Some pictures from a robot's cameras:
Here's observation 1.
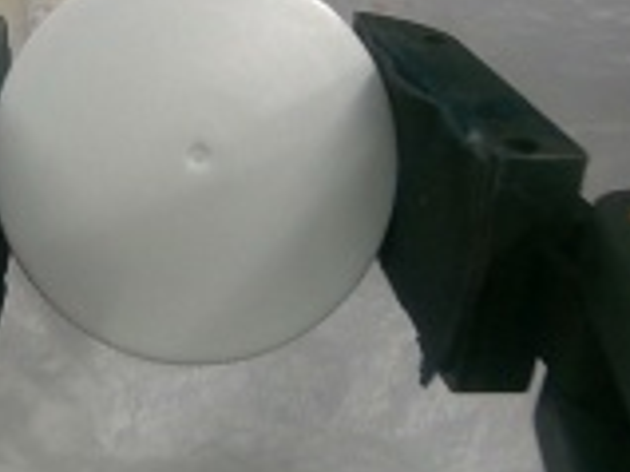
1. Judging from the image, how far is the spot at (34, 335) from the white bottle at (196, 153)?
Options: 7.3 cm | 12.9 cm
12.9 cm
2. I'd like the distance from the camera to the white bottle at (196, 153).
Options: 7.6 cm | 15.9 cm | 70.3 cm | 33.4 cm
7.6 cm
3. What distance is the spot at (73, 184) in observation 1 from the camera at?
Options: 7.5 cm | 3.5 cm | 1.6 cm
7.5 cm
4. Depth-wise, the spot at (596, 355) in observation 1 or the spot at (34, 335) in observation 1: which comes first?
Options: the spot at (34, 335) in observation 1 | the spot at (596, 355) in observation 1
the spot at (596, 355) in observation 1
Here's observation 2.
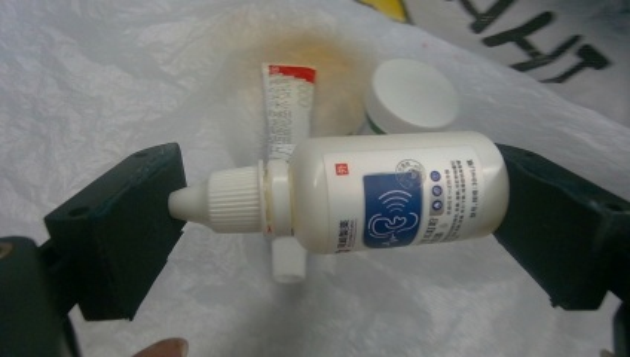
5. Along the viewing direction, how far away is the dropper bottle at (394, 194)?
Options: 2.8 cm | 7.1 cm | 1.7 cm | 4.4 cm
7.1 cm
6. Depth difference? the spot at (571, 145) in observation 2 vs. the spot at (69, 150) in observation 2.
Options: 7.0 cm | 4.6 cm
7.0 cm
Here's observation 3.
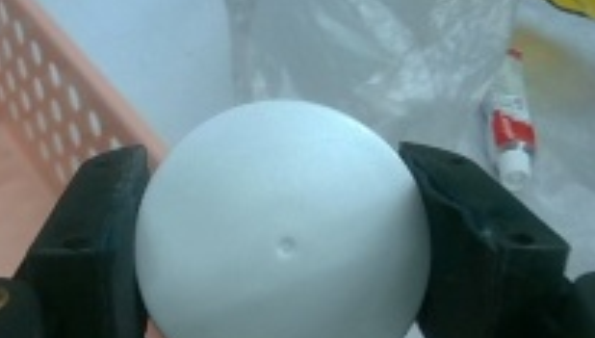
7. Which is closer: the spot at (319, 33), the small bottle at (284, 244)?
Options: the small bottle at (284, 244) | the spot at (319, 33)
the small bottle at (284, 244)
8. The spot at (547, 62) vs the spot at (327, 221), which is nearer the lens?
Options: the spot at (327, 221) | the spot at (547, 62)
the spot at (327, 221)
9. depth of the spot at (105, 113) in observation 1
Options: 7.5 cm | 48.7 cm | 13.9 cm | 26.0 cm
7.5 cm
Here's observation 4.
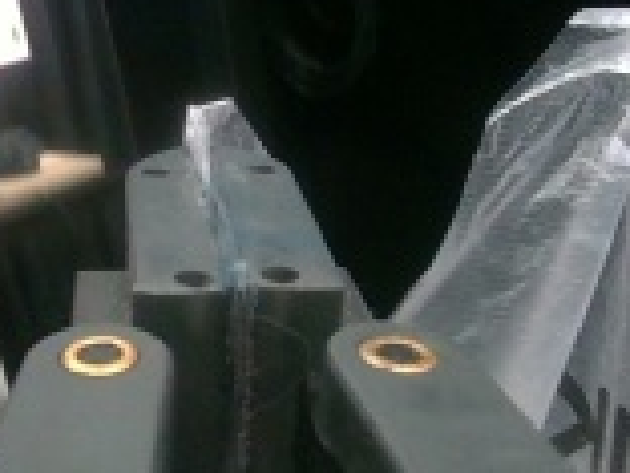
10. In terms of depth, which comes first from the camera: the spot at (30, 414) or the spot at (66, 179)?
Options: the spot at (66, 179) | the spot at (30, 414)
the spot at (30, 414)
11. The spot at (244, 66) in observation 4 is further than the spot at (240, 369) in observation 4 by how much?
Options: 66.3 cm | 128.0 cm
128.0 cm
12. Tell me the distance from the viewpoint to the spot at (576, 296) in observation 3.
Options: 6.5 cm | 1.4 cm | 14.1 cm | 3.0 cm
6.5 cm
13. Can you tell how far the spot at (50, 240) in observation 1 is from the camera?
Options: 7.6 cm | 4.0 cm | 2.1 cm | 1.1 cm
7.6 cm
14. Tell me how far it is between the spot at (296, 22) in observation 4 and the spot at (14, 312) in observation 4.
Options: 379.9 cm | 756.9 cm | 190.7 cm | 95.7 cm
95.7 cm
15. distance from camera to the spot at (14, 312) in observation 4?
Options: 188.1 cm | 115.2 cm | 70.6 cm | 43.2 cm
188.1 cm
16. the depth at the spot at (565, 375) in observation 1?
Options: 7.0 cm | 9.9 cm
7.0 cm
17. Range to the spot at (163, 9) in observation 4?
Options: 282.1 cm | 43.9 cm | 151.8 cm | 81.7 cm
151.8 cm
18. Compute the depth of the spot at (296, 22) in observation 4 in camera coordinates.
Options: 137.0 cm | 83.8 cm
137.0 cm
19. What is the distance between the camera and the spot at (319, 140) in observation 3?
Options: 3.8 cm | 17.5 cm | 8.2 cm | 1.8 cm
8.2 cm
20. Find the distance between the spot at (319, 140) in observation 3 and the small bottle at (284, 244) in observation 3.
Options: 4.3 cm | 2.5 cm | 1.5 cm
1.5 cm
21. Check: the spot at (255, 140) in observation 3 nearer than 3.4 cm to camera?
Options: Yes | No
No
